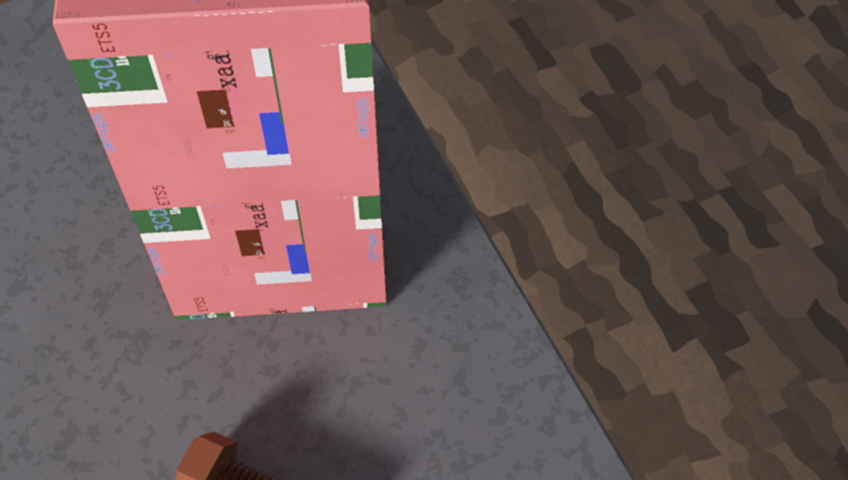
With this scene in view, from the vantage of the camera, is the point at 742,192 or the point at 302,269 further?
the point at 742,192

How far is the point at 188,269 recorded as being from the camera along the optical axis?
42.1 centimetres

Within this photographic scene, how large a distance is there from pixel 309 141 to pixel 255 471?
0.422ft

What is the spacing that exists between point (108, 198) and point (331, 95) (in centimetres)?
18.5

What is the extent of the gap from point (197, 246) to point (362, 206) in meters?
0.06

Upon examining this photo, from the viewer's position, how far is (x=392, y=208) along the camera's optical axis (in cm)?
48.4

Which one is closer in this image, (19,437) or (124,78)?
(124,78)

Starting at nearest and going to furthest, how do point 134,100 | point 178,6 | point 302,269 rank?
point 178,6
point 134,100
point 302,269

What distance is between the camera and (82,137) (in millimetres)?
502

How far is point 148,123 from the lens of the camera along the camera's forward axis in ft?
1.13

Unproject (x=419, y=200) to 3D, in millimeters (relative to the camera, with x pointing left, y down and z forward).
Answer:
(2, -17, 486)

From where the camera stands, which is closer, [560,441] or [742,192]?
[560,441]

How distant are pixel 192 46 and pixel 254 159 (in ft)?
0.19

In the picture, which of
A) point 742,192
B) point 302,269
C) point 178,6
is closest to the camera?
point 178,6

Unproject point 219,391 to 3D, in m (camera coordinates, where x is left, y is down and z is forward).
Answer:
(0.080, 0.059, 0.441)

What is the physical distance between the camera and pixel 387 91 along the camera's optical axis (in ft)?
1.69

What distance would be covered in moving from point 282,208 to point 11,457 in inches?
5.77

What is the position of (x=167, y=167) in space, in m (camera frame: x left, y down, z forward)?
(0.083, -0.023, 0.364)

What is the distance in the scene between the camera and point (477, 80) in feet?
4.82

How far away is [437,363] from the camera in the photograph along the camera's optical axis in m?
0.45

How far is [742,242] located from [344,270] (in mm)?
1003

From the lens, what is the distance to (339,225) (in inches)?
15.84

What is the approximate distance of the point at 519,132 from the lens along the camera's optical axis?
56.18 inches
